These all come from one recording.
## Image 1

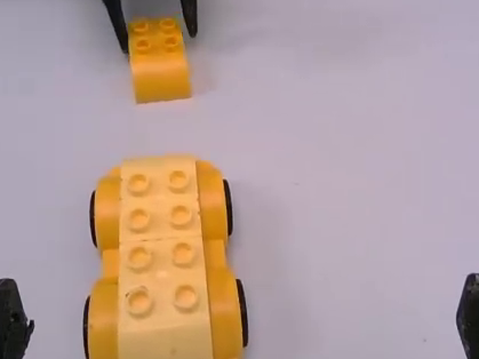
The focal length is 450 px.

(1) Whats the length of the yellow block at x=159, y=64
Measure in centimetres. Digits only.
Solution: 5.2
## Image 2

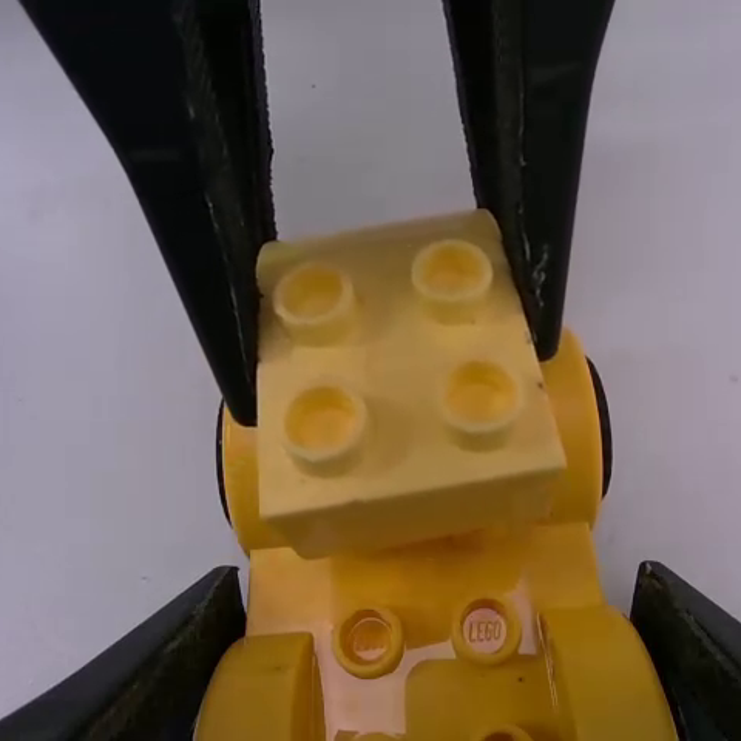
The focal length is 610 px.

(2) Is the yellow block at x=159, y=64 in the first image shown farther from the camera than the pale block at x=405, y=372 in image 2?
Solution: yep
